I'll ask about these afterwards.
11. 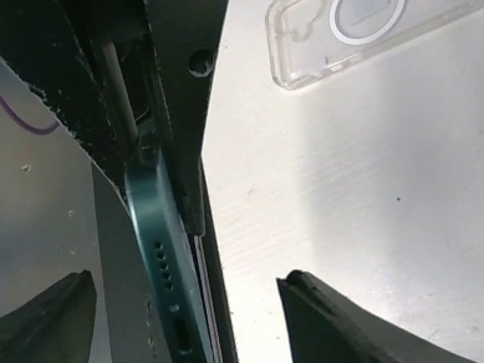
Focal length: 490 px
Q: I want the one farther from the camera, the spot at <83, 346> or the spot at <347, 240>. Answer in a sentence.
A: The spot at <347, 240> is the farther one.
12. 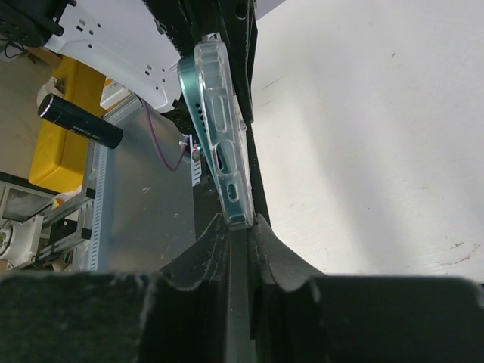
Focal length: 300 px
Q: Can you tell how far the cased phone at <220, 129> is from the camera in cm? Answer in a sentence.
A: It's 10.0 centimeters away.
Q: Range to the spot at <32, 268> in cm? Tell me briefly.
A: Depth: 86.5 centimeters.
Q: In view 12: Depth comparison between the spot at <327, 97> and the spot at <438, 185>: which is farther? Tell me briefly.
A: Probably the spot at <327, 97>.
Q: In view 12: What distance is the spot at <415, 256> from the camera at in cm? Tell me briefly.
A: Roughly 34.7 centimeters.
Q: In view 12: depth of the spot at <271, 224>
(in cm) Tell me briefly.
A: Looks like 48.2 centimeters.
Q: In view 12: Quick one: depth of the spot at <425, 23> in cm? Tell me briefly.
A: Looks like 44.6 centimeters.
